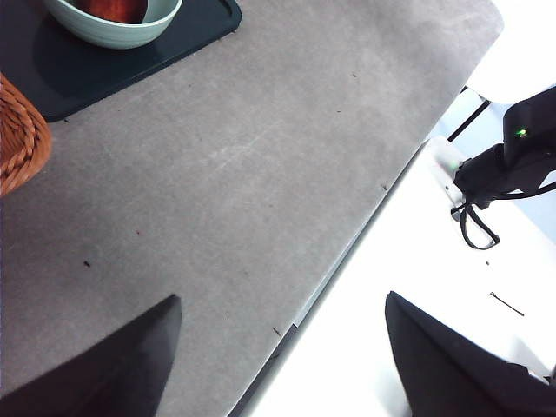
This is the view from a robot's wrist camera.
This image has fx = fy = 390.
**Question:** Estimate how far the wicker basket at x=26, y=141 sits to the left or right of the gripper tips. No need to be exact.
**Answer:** 160 millimeters left

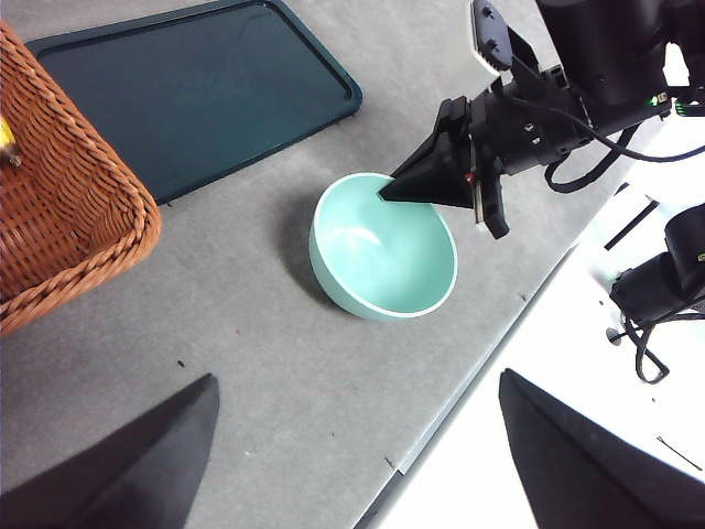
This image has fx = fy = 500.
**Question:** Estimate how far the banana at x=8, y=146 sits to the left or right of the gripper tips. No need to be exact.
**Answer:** 212 millimeters left

